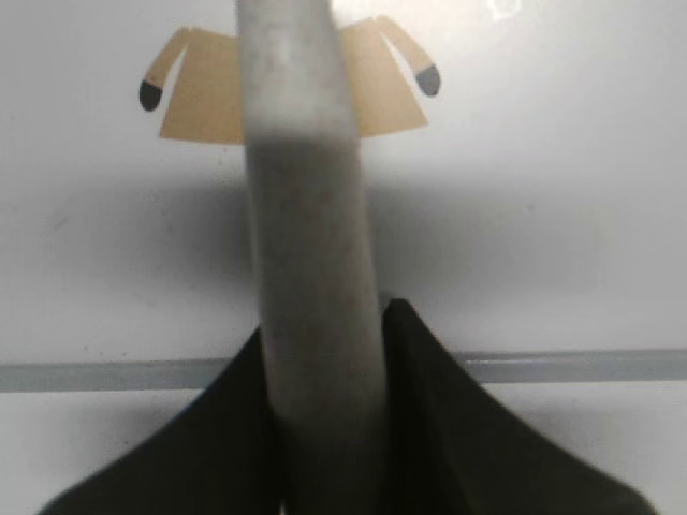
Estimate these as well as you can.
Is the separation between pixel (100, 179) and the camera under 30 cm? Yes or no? Yes.
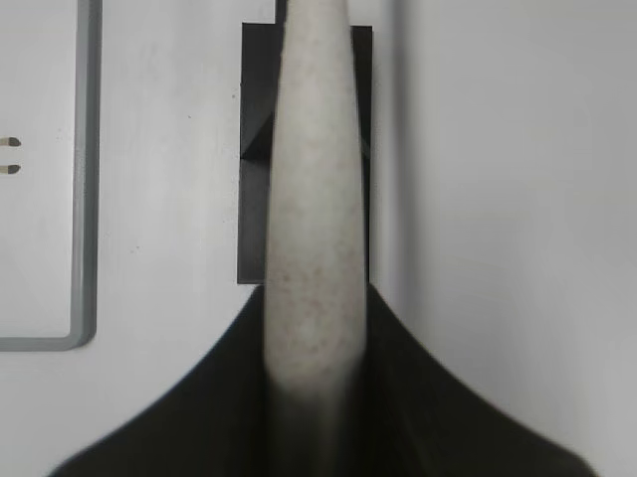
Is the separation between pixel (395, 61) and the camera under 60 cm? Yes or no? Yes.
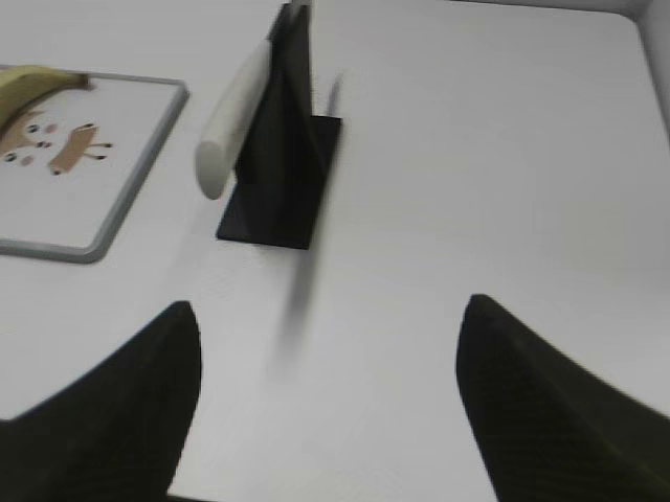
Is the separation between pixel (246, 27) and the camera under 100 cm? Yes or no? Yes.
